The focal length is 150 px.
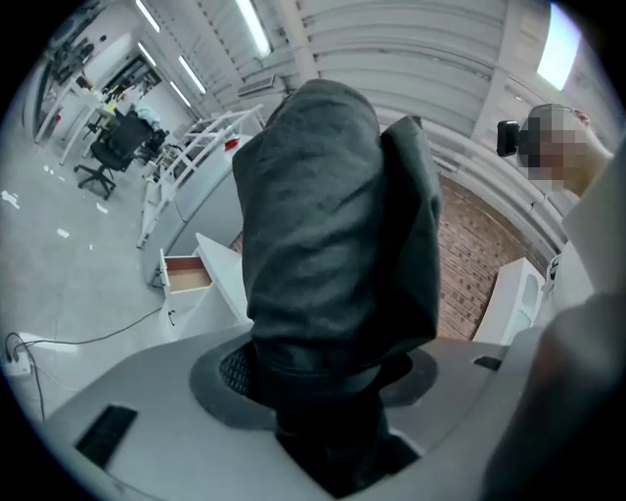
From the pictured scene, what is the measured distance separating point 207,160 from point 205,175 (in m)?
0.248

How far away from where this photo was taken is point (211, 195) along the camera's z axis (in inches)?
37.05

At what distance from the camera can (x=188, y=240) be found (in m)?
0.969

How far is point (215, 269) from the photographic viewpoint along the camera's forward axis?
619 mm

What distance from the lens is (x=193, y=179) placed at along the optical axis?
101.3cm

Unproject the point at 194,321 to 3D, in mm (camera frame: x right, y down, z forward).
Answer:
(-683, 413, 651)

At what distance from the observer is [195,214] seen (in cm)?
91.6

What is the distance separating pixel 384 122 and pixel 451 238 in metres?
1.330

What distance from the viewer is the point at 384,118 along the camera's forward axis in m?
1.166

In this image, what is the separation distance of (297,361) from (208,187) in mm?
1227

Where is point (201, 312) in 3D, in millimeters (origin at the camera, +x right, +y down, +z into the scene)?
(-633, 356, 667)

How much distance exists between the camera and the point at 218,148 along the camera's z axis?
1089 millimetres

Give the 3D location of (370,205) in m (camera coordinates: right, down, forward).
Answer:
(0.026, -0.020, 0.064)

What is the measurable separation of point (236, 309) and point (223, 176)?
94.7 centimetres

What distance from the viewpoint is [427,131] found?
0.991m

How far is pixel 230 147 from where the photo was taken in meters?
1.000
